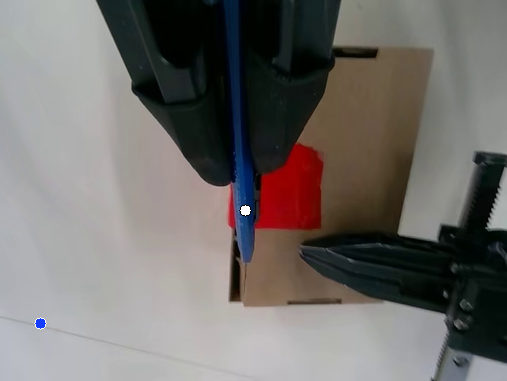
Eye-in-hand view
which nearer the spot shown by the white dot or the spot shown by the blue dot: spot shown by the white dot
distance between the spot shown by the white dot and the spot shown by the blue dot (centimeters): 27.2
